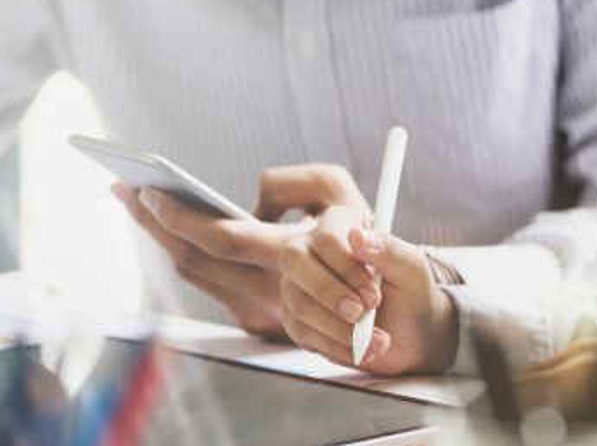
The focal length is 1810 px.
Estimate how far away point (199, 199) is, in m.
1.190
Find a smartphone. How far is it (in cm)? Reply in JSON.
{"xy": [156, 175], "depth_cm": 116.6}
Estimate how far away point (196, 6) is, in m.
1.411
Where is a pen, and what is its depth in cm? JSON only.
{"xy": [383, 225], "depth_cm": 116.4}
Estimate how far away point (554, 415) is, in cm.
65.2
